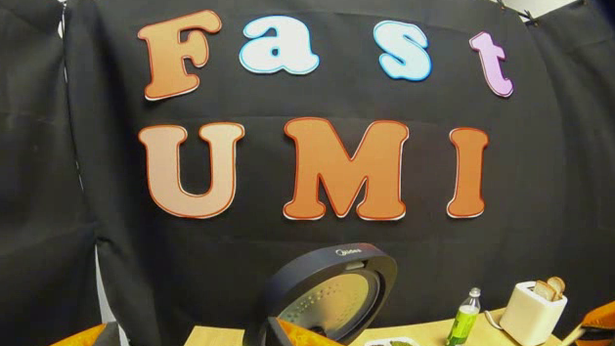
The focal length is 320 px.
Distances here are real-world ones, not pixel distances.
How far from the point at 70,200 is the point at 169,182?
0.335 meters

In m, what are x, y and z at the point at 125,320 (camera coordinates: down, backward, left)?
(0.637, -0.896, 0.632)

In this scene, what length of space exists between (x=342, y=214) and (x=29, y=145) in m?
0.923

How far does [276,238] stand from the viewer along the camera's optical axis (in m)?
0.898

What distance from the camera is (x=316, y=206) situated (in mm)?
896

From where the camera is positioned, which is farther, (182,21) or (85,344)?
(182,21)

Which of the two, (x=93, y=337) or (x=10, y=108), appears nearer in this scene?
(x=93, y=337)

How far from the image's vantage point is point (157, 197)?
88.7 cm

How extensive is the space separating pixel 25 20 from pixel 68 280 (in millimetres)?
976

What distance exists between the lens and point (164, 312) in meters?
0.970

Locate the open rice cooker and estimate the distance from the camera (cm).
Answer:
[319, 306], 42.7 cm

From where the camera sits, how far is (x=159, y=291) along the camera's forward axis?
95.9cm

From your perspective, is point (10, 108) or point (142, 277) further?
point (142, 277)

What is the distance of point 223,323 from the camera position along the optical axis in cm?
92.4

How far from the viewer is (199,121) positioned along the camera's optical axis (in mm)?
872

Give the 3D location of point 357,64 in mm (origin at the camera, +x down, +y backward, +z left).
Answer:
(-372, -924, -179)

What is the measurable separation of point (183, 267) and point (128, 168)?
423mm

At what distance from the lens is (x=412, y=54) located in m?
0.946
